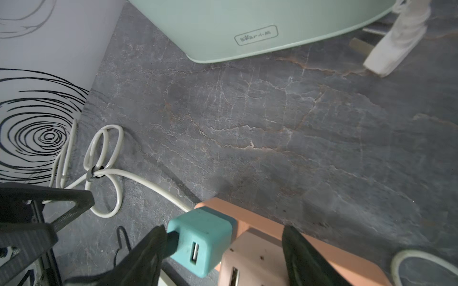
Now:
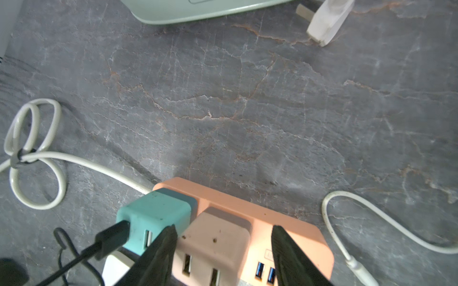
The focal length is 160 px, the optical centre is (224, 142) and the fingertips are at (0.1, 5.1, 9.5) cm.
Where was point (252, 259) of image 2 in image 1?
out of view
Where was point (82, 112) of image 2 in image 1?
[140, 136]
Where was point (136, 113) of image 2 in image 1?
[183, 140]
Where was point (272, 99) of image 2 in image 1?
[321, 132]
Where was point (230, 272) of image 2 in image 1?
out of view
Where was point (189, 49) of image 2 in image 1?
[233, 82]
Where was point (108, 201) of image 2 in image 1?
[155, 218]
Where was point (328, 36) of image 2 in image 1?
[391, 68]
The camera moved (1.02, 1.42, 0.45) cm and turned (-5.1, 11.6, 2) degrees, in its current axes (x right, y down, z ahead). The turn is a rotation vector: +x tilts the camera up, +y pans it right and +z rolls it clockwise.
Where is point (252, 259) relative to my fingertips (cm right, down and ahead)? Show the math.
Same point in image 1: out of view, so can't triangulate
Depth by eye ≈ 11.7 cm
Right of the camera ≈ 2.0 cm
Down from the camera ≈ 8.0 cm
Offset = (right, down, depth) - fingertips = (2.0, 8.0, 11.7) - (0.1, 5.1, 9.5) = (1.9, 2.9, 2.2) cm
Between the fingers? no
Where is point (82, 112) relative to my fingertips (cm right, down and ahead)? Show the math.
Same point in image 1: (140, 136)
Lens distortion: small, but non-square pixels can throw off triangulation
Depth by eye ≈ 23.0 cm
Right of the camera ≈ -20.5 cm
Down from the camera ≈ -4.0 cm
Offset = (right, down, depth) - fingertips = (-20.5, -4.0, 23.0) - (0.1, 5.1, 9.5) = (-20.6, -9.1, 13.5) cm
Between the fingers? no
